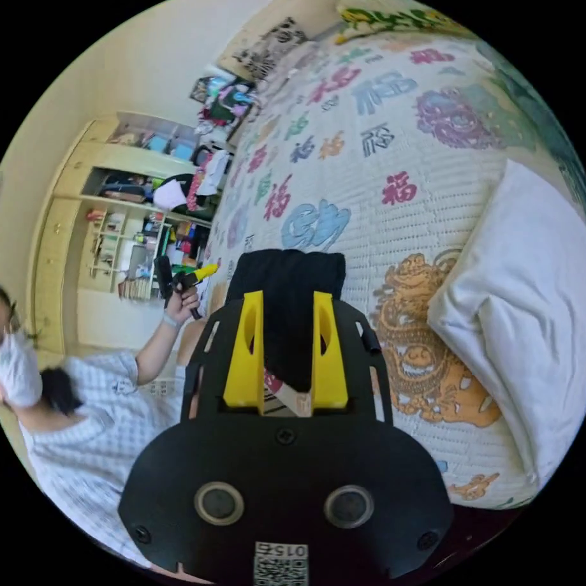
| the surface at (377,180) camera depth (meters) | 0.20 |
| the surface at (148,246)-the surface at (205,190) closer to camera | surface at (205,190) |
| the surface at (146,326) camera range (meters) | 2.21 |
